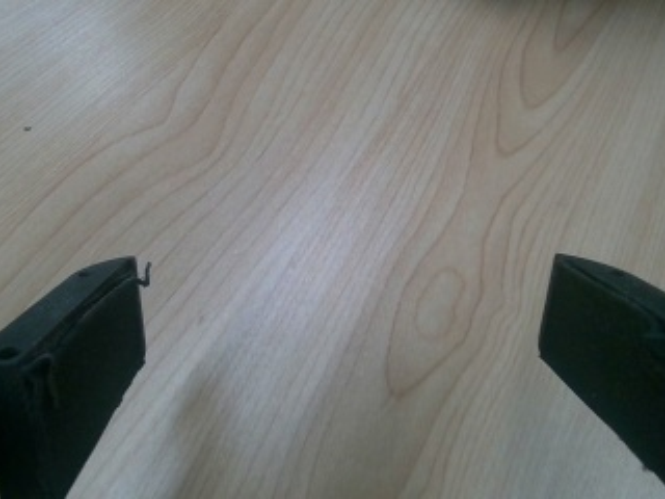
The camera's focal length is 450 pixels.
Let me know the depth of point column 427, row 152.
Estimated at 17.0 centimeters.

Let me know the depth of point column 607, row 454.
Estimated at 12.8 centimeters.

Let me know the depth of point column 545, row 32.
Estimated at 20.7 centimeters.

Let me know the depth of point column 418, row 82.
Estimated at 18.7 centimeters.

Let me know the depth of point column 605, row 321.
Estimated at 8.0 centimeters.

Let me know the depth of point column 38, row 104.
Estimated at 16.7 centimeters.

